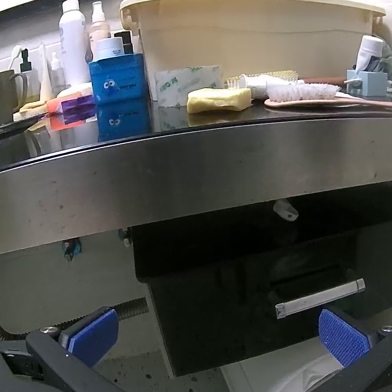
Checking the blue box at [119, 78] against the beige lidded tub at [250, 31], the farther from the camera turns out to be the blue box.
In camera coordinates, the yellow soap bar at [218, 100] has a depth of 30 centimetres.
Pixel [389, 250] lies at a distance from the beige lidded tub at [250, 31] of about 40 centimetres.
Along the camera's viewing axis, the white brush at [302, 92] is 32 centimetres out.
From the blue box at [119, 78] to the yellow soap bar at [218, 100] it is 29 centimetres.
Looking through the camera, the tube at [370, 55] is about 40 centimetres away.
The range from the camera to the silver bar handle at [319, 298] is 41 centimetres.
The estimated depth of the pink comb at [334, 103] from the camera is 31 centimetres.
